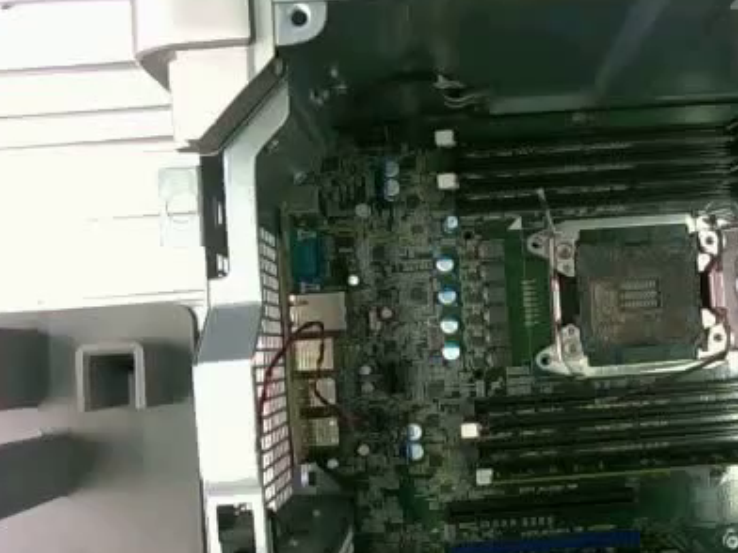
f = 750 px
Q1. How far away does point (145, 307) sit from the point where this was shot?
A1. Roughly 384 mm from the viewpoint.

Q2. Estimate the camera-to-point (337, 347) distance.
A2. Depth: 343 mm.

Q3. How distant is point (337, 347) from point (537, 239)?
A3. 108 mm

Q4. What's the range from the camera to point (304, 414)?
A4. That's 340 mm.

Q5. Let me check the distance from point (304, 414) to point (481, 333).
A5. About 91 mm.

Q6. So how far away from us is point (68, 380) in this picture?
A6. It's roughly 384 mm from the lens.

